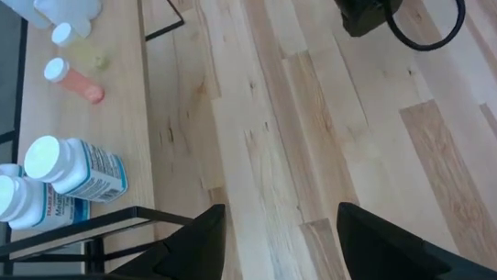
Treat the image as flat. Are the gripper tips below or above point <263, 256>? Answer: Above
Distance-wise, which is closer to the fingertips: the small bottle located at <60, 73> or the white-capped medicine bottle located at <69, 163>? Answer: The white-capped medicine bottle
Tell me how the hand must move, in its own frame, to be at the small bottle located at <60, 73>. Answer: Left 219 mm; up 40 mm; forward 234 mm
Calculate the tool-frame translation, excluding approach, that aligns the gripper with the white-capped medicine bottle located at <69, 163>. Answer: Left 173 mm; down 31 mm
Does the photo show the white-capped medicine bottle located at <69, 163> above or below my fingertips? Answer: Above
